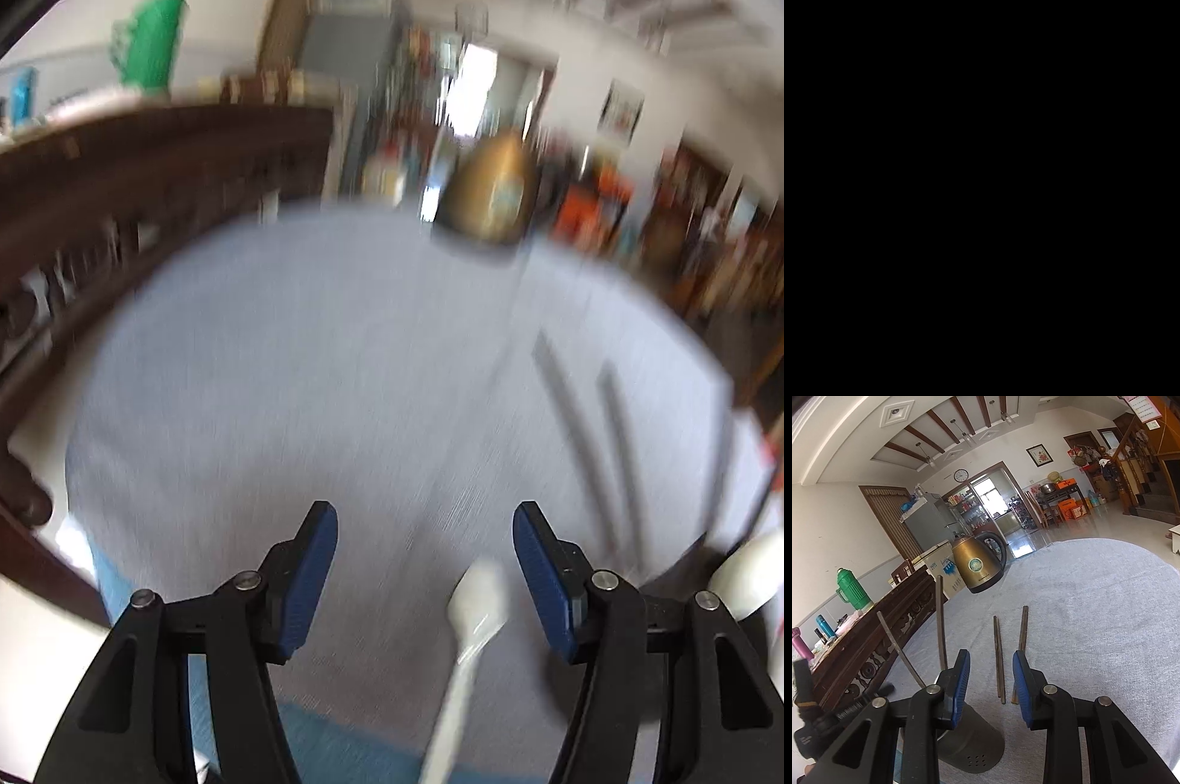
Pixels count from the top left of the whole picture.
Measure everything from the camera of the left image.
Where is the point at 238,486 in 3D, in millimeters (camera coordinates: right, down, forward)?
(-89, 53, 196)

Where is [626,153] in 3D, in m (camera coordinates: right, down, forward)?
(2.707, -2.956, 3.086)

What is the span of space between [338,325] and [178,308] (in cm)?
16.0

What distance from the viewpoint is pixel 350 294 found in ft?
1.19

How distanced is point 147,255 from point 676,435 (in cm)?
62.0

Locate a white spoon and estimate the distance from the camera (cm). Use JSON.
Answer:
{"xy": [472, 628], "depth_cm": 15.8}

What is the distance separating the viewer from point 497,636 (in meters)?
0.15

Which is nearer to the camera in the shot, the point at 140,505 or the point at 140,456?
the point at 140,505

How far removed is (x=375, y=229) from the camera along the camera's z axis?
51.7 cm

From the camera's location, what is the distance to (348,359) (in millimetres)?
292

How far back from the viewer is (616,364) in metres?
0.38

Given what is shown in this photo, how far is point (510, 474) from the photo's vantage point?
23.8 centimetres

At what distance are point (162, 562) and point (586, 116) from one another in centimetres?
491.4

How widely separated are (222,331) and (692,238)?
331.6cm

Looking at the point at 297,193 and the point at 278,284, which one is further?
the point at 297,193

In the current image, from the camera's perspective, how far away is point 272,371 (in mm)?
266

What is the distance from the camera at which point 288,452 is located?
0.720ft
